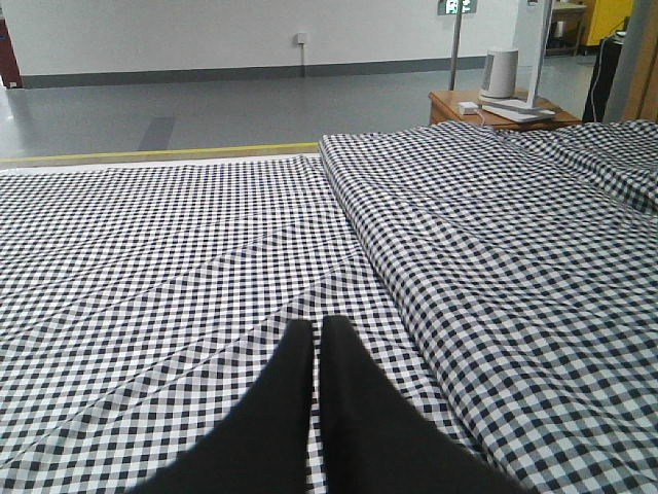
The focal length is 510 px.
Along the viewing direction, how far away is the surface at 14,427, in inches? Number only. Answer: 25.5
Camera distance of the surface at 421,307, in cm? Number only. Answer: 75.3
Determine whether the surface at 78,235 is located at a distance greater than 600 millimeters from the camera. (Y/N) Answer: Y
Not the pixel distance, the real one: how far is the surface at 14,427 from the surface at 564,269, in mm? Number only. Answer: 792
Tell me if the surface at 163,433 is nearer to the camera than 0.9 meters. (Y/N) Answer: Y
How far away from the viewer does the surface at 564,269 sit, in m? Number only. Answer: 0.776
